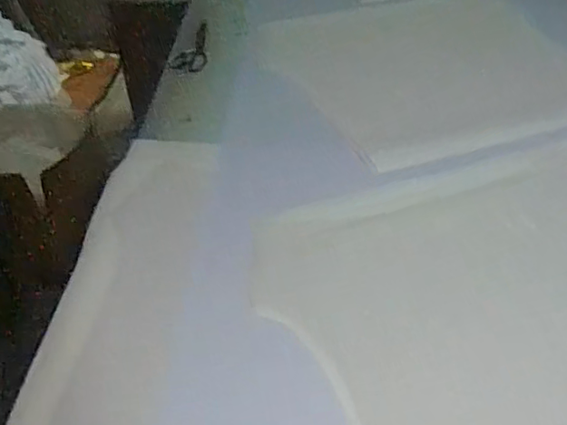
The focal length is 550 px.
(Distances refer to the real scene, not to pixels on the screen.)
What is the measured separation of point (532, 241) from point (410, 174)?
214 millimetres

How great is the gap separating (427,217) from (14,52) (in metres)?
2.056

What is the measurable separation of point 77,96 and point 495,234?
2.122 m

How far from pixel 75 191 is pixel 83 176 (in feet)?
0.152

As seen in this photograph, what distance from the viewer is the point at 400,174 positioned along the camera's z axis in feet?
3.042

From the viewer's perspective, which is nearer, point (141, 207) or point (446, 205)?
point (446, 205)

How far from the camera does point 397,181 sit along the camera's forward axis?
0.904 m

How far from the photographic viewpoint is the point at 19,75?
88.83 inches

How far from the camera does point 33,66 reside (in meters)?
2.260

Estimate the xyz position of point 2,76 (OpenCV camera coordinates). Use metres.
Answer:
(-1.141, -0.552, 2.218)

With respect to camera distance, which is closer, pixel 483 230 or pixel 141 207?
pixel 483 230

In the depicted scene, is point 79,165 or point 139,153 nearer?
point 139,153

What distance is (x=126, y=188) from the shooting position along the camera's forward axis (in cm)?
97.1

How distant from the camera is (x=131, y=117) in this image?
2.229 meters

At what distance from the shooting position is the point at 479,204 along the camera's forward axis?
2.830 feet

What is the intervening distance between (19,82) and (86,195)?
112.4 cm

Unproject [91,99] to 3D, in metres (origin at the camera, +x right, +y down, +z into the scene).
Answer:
(-0.847, -0.499, 2.414)

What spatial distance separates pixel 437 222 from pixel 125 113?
67.13 inches

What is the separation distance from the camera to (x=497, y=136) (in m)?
1.024

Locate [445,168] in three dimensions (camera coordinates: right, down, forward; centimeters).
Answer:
(27.6, -7.6, 94.5)

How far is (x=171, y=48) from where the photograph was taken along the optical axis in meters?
1.184

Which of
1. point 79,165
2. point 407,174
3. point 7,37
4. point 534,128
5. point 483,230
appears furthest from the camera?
point 7,37

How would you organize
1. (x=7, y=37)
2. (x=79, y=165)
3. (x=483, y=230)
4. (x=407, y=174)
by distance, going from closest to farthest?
(x=483, y=230) < (x=407, y=174) < (x=79, y=165) < (x=7, y=37)
